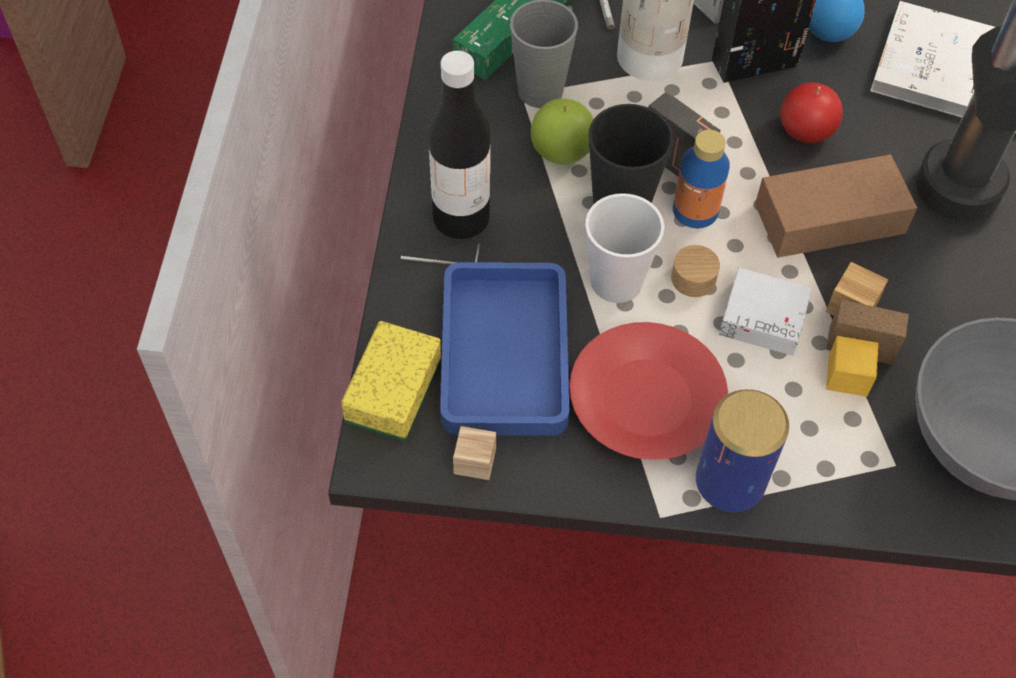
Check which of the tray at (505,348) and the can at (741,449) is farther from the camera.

The tray

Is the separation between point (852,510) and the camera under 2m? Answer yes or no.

Yes

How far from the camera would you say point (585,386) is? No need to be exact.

1.3m

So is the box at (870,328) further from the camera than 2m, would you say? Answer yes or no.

No

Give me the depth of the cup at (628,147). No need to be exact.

1.4m

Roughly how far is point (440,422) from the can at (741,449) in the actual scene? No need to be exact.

0.3m

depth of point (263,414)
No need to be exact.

1.4m

